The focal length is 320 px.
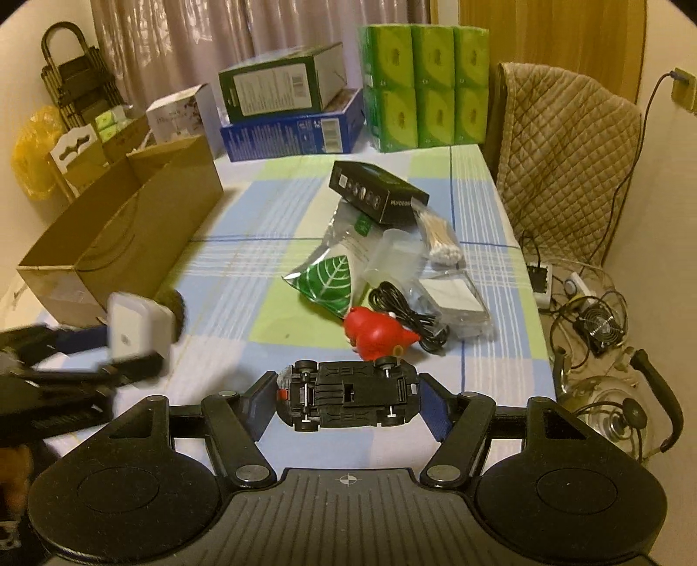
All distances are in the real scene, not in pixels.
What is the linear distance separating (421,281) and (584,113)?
0.673 metres

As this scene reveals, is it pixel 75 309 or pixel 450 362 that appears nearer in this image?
pixel 450 362

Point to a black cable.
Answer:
(404, 311)

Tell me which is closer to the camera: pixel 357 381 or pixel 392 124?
pixel 357 381

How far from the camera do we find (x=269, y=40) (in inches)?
46.41

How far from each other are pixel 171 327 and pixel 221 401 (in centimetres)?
15.1

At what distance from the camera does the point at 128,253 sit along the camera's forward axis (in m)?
0.350

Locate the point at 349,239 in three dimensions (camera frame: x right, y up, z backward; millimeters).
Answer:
(2, 70, -366)

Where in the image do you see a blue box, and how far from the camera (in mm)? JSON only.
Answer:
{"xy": [292, 130], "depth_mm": 587}

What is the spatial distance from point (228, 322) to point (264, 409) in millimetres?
271

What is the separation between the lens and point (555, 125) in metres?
0.557

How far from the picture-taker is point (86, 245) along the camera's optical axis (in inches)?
17.69

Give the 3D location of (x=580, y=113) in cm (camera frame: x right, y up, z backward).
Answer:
(54.9, 44.0, -52.2)

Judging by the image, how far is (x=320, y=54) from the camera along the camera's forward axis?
49.5cm

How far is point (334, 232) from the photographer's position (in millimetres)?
395

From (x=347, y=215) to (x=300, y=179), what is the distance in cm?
20.9

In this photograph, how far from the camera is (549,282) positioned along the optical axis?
2.296 feet

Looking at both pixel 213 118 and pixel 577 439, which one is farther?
pixel 213 118

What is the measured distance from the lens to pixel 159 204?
39.6cm
